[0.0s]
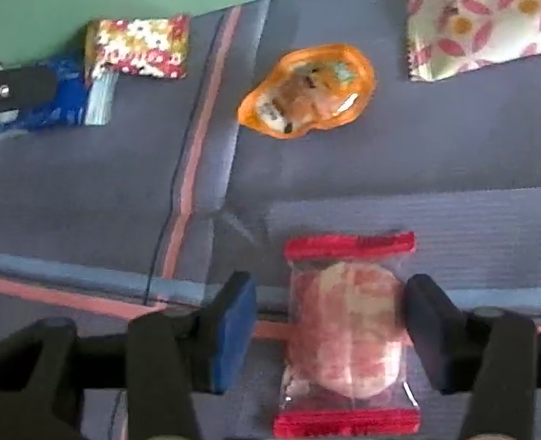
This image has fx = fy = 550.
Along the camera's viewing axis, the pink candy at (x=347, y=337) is 5 inches out.
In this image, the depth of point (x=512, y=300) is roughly 6 inches.
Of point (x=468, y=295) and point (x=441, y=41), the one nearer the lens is point (x=468, y=295).
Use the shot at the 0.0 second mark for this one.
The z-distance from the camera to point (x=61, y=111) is 10 inches.
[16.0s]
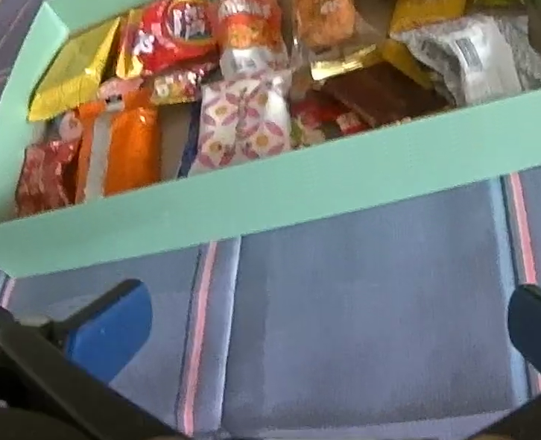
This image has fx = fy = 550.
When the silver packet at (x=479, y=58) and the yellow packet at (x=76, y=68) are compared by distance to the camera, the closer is the silver packet.
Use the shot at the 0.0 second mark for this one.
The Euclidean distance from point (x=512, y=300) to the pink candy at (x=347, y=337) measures 2 inches.
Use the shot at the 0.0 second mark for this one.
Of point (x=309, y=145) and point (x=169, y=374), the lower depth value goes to point (x=169, y=374).
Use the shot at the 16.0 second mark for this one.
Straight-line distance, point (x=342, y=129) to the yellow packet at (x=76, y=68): 9 inches.
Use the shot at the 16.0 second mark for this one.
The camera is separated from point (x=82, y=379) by 3 inches.
